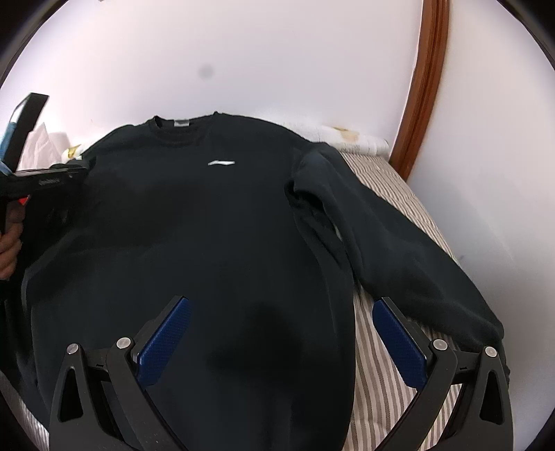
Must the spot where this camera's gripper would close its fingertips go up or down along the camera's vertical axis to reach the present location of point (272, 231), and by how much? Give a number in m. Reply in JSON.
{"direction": "up", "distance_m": 0.041}

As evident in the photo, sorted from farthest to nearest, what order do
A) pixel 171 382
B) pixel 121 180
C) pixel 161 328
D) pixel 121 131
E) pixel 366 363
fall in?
pixel 121 131
pixel 121 180
pixel 366 363
pixel 171 382
pixel 161 328

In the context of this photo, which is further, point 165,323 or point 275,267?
point 275,267

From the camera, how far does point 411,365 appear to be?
0.064 meters

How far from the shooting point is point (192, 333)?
0.142 metres

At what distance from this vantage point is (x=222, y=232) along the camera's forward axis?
230 mm

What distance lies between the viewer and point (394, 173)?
0.418 m

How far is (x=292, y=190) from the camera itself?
0.738ft

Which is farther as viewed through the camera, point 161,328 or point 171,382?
point 171,382

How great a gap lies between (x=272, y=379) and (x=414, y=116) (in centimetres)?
60.3

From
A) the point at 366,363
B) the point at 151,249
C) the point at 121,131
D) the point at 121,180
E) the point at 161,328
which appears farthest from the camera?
the point at 121,131

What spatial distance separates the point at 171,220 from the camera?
236mm

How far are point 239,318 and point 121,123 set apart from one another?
56.9 centimetres

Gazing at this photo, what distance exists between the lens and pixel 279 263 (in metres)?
0.202

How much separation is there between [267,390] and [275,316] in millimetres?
60

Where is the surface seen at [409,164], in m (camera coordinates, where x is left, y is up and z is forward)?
(-0.348, 0.196, 0.495)

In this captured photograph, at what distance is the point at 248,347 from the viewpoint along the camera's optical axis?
0.463 feet

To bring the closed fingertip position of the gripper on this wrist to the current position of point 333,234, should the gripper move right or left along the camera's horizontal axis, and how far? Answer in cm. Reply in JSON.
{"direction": "right", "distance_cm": 5.1}

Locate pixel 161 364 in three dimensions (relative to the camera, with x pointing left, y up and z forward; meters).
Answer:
(0.051, -0.054, 0.068)

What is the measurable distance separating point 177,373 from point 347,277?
6.15 inches

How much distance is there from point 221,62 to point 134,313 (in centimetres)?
48.1

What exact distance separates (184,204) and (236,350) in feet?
0.644

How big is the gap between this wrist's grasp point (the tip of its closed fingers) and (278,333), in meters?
0.043

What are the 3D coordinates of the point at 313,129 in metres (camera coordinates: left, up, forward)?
(-0.070, 0.237, 0.437)

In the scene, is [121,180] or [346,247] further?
[121,180]

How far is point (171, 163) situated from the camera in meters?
0.330

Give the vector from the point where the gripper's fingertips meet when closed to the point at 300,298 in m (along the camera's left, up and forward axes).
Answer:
(-0.014, -0.016, 0.044)
